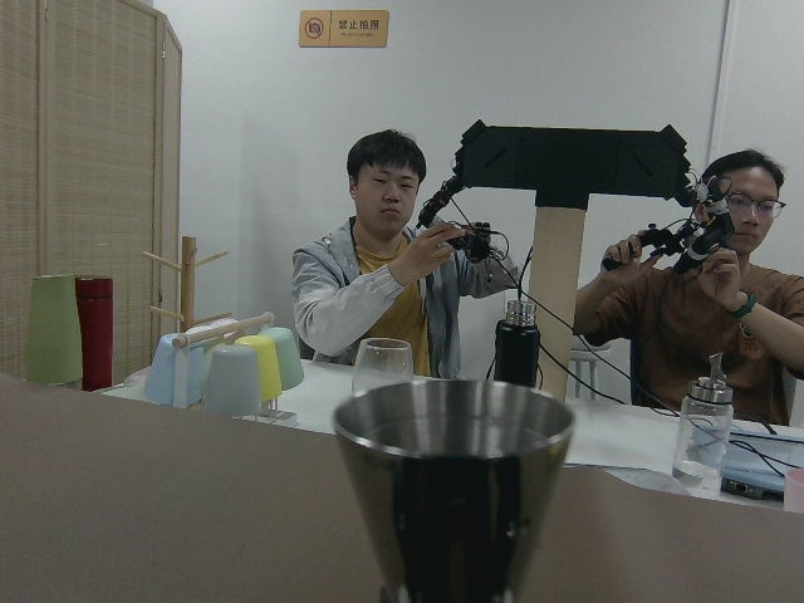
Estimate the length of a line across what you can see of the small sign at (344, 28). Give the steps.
Physical size ≈ 39.2 cm
Endpoints: (299, 28), (387, 28)
Size in the image = 387 - 299 = 88 px
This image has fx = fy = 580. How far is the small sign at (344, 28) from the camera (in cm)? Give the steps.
Depth = focal length · physical size / size in the image = 580 · 39.2 / 88 = 258.4 cm
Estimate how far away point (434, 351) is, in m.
1.457
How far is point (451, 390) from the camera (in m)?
0.297
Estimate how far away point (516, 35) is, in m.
2.347
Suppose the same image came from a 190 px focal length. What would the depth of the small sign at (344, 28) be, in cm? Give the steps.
Depth = focal length · physical size / size in the image = 190 · 39.2 / 88 = 84.6 cm
